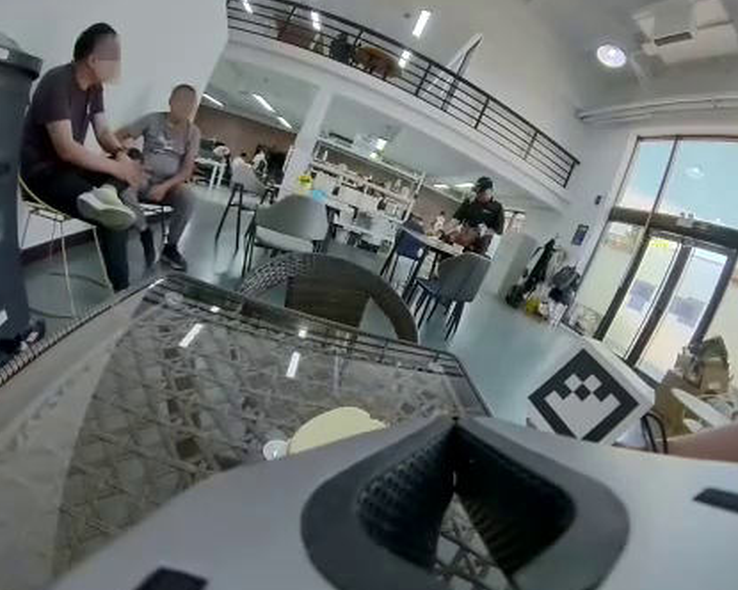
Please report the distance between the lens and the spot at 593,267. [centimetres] about 396 centimetres
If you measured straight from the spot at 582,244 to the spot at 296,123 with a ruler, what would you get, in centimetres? about 743 centimetres
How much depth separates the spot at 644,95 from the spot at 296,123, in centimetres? about 400 centimetres
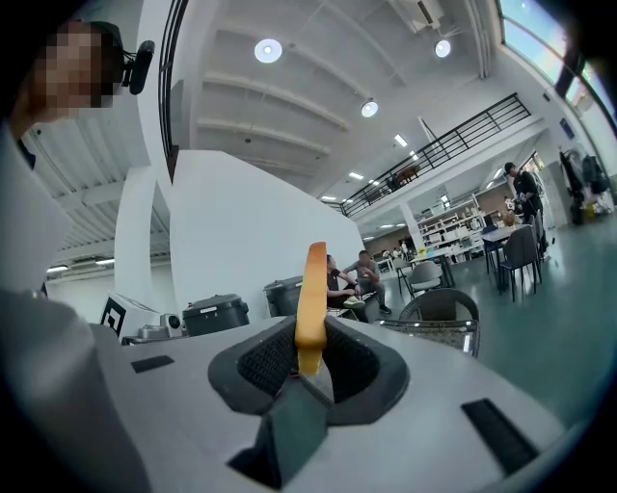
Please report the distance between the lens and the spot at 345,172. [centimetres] about 611 centimetres
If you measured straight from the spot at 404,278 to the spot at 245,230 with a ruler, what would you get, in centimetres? about 309 centimetres
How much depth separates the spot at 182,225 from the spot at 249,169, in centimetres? about 86 centimetres
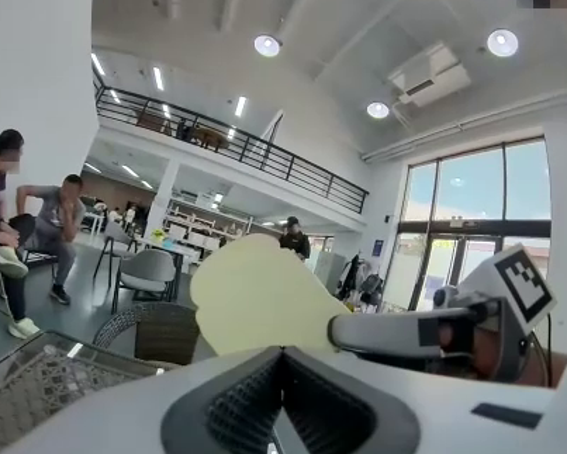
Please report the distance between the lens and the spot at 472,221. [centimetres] about 356 centimetres
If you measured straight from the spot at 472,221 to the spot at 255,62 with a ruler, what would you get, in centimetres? about 629 centimetres
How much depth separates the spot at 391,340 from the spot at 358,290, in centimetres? about 474 centimetres
